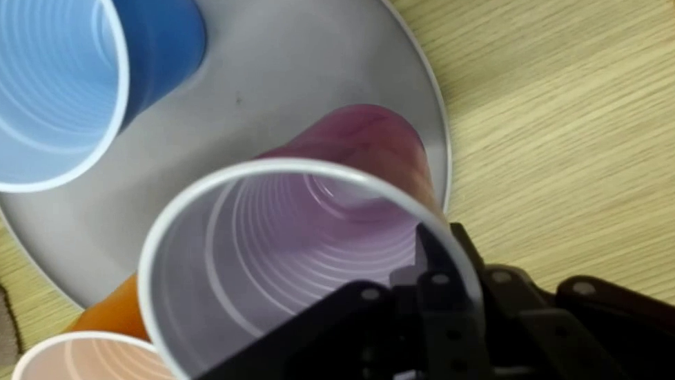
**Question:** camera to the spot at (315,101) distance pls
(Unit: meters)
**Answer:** Its depth is about 0.276 meters.

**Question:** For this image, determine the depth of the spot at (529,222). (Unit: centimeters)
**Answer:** Looks like 29.3 centimeters.

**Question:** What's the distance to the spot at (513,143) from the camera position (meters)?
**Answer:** It's roughly 0.277 meters from the lens.

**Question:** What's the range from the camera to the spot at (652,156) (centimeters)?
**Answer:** About 27.2 centimeters.

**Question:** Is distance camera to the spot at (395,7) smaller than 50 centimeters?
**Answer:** yes

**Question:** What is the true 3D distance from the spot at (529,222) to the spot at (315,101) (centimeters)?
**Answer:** ~14.3 centimeters

